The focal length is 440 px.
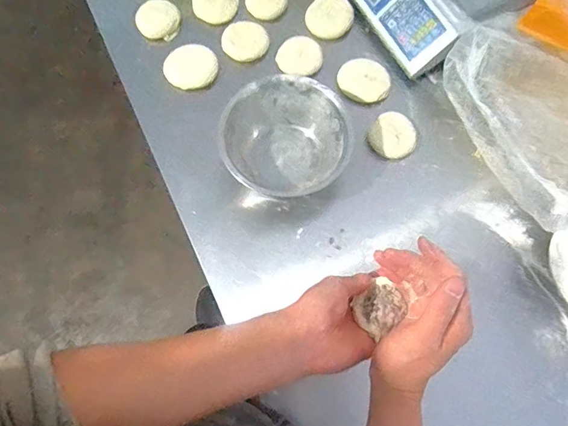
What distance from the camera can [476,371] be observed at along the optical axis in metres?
0.680

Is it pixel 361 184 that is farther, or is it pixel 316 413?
pixel 316 413

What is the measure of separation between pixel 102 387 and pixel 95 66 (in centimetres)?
178.1

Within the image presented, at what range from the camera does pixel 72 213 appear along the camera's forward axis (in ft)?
5.536

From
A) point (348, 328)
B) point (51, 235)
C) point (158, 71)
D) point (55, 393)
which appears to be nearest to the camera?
point (55, 393)

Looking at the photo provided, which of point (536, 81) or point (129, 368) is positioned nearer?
point (129, 368)

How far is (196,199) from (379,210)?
308 millimetres

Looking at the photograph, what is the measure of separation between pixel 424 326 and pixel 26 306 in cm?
156.2

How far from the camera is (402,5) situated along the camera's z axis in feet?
2.573

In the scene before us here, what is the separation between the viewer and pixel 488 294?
0.701m

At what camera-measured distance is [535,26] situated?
2.393ft

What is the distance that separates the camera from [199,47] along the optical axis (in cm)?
81.7

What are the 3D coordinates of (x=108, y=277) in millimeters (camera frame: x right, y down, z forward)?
(-626, 229, 1559)

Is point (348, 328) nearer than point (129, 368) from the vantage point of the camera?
No

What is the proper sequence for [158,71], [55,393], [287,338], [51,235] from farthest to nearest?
[51,235] → [158,71] → [287,338] → [55,393]

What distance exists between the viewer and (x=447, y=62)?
733mm

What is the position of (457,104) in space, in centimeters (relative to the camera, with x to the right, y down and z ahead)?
(29.6, -18.6, 74.4)

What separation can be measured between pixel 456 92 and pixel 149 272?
1.200 meters

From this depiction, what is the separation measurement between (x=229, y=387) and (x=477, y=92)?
0.583 metres

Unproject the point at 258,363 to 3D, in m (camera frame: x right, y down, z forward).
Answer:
(-0.022, 0.133, 0.386)

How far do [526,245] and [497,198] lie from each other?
0.090 metres

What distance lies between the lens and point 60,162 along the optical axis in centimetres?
175.5

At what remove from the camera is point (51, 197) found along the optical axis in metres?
1.714
